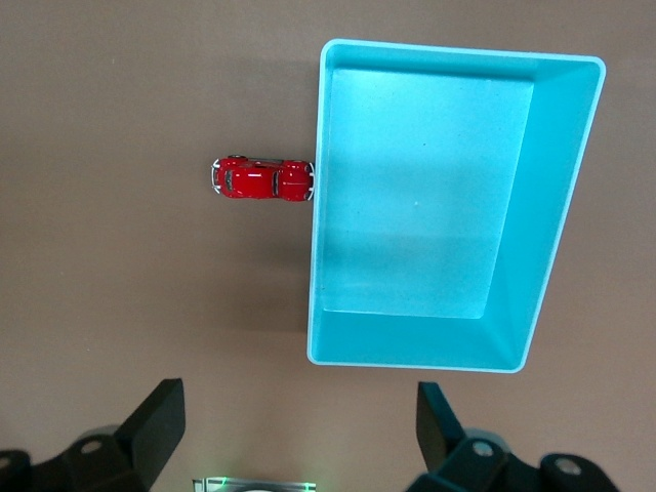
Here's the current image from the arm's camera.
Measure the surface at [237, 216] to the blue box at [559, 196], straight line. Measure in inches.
13.7 inches.
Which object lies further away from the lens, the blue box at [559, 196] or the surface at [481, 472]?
The blue box at [559, 196].
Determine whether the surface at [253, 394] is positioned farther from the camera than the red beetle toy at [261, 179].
Yes.
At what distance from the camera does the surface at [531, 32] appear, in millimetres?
412 millimetres.
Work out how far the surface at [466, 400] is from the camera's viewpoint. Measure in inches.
22.6 inches.
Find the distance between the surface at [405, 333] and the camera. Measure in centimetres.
48.6 centimetres.
